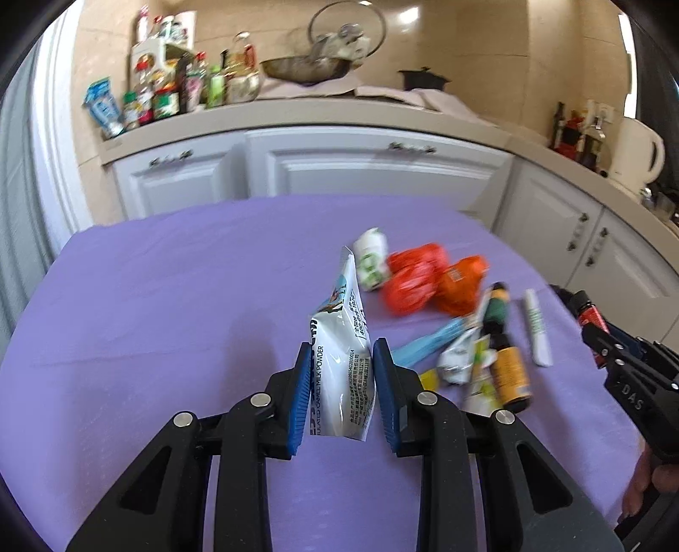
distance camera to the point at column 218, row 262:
278 mm
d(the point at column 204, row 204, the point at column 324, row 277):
500 mm
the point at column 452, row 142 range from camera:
585 mm
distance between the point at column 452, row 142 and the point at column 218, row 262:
635 mm
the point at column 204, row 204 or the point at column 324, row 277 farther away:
the point at column 204, row 204
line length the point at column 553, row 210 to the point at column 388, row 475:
798 mm
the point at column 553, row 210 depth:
554 mm
